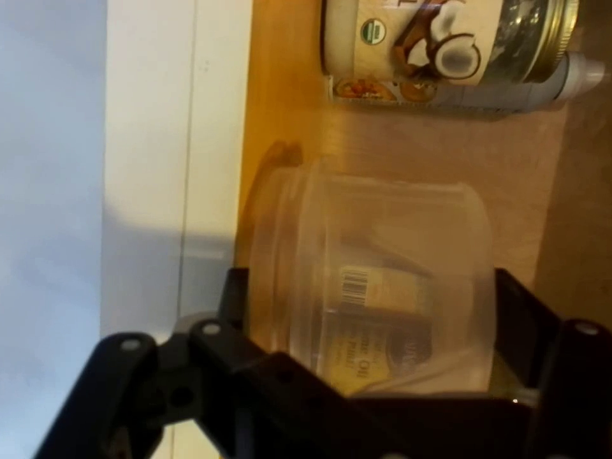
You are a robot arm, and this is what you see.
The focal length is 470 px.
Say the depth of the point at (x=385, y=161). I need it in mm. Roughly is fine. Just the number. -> 418
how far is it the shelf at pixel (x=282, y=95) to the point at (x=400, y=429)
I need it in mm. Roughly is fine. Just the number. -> 149
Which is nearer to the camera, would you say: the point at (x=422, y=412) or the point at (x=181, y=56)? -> point at (x=422, y=412)
